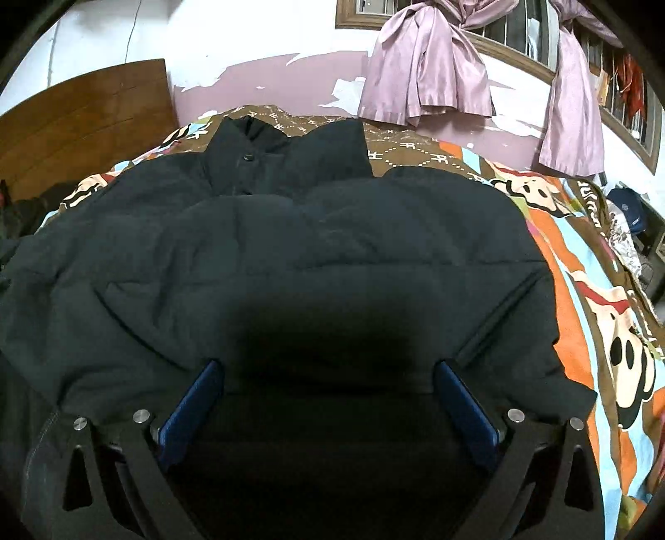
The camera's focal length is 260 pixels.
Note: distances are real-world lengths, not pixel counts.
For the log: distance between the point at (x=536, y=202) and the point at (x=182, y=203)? 79cm
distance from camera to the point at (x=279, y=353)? 11cm
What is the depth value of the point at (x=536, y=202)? 50cm
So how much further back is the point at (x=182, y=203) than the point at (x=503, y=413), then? 16cm
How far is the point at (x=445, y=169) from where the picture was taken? 30cm
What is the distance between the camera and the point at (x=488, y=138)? 71cm
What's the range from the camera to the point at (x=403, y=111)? 69cm
